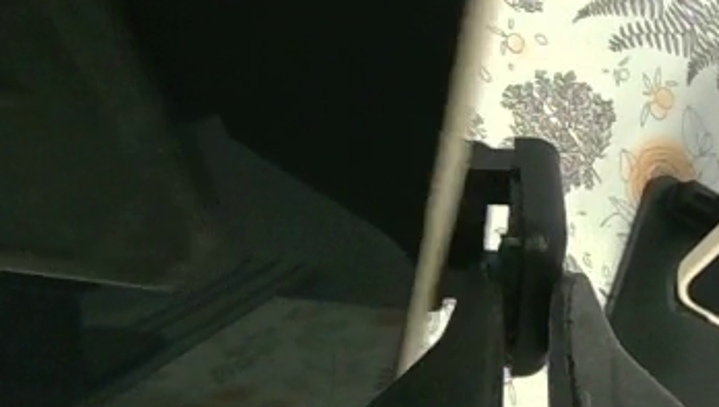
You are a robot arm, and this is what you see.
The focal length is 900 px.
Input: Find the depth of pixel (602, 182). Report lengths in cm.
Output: Pixel (602, 182) appears at a camera distance of 40.5 centimetres.
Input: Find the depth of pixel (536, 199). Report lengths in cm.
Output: Pixel (536, 199) appears at a camera distance of 13.4 centimetres.
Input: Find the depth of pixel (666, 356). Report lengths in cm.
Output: Pixel (666, 356) appears at a camera distance of 38.8 centimetres.
